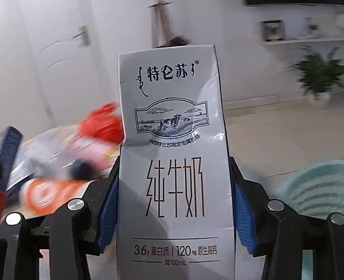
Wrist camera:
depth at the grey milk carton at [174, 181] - 9.5 cm
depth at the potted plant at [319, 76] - 138.1 cm
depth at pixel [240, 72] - 177.2 cm
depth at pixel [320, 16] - 137.8 cm
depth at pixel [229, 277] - 8.1 cm
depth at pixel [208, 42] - 166.0 cm
